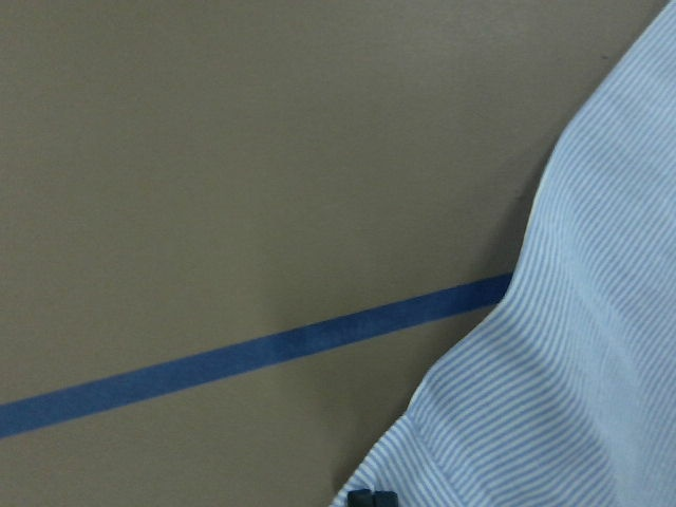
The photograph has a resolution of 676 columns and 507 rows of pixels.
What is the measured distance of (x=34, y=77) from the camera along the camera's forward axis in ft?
0.54

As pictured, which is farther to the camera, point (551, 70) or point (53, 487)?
point (551, 70)

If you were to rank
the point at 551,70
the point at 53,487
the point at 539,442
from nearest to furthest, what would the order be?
the point at 53,487, the point at 539,442, the point at 551,70

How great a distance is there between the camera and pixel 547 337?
0.591 ft

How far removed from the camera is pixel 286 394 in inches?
6.67

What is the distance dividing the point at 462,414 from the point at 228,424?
82mm

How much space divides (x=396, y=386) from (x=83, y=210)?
0.404 feet

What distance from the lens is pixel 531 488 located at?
17.5 centimetres

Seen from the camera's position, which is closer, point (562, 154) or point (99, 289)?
point (99, 289)

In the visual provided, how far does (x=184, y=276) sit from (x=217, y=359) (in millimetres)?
30

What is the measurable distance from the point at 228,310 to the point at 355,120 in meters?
0.08

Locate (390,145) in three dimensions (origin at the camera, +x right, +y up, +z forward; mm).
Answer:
(19, 42, 185)

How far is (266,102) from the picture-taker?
0.18 m

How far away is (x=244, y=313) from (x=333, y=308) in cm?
3.1

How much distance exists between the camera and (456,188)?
0.19 metres

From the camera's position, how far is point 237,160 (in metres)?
0.17

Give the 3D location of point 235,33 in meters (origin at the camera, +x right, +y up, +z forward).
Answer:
(-0.038, 0.081, 0.178)

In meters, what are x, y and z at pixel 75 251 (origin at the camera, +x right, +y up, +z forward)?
(-0.087, 0.001, 0.162)

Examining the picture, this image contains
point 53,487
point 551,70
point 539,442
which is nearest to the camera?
point 53,487

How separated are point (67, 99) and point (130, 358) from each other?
90 mm

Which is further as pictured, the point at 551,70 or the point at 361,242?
the point at 551,70

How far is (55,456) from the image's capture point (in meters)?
0.15

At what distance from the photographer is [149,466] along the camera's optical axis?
16.0cm
